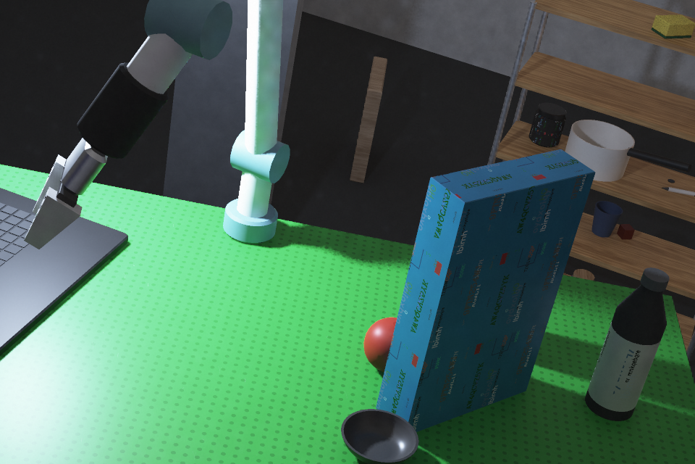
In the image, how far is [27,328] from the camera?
140.1 centimetres

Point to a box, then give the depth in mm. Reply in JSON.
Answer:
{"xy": [482, 285], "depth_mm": 1297}

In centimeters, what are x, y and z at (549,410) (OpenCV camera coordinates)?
(24.4, 21.6, 144.9)

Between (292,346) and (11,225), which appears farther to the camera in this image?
(11,225)

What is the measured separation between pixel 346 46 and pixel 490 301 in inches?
139.29

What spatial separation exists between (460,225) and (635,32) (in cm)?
185.3

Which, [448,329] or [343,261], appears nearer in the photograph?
[448,329]

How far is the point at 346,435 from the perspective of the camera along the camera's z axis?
1.323 meters

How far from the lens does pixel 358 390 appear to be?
4.656ft

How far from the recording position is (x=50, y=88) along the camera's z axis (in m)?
4.011

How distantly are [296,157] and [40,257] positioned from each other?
240.2 centimetres

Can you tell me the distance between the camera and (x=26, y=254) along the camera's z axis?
1518mm

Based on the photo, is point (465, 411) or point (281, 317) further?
point (281, 317)

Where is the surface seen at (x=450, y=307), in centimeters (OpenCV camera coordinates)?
(11.0, 8.1, 128.3)

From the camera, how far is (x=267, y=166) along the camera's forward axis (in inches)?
62.44

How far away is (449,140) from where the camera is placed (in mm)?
4198

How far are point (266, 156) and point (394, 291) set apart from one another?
0.250m

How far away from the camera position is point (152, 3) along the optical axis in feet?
3.586
